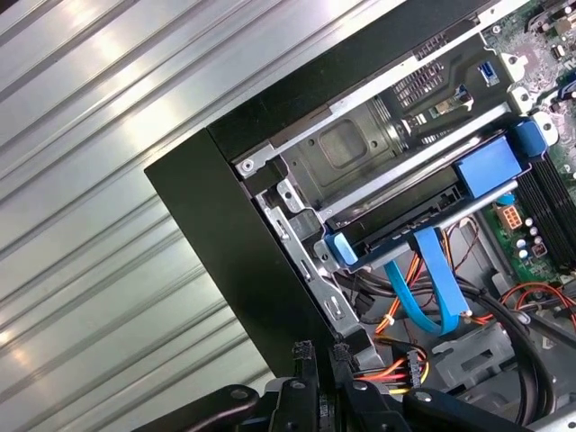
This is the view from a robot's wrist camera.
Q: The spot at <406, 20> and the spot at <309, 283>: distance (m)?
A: 0.127 m
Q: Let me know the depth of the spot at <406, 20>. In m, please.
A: 0.155 m
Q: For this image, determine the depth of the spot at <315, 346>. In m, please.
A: 0.172 m
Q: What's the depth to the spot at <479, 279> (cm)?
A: 34.3 cm
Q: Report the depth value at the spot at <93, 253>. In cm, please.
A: 35.1 cm
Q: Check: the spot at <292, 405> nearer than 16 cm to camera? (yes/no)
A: yes
